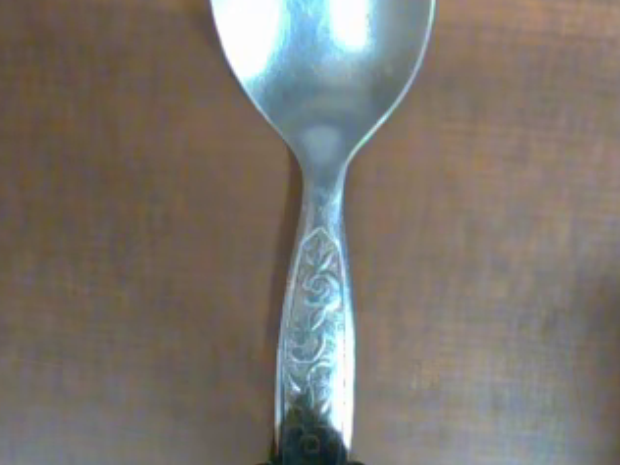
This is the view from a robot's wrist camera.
[INFO] measured depth of the spot at (67,336): 93 millimetres.
[INFO] the spot at (20,150) → the spot at (67,336) length: 27 millimetres.
[INFO] distance between the spot at (363,36) and the spot at (391,6): 5 millimetres.
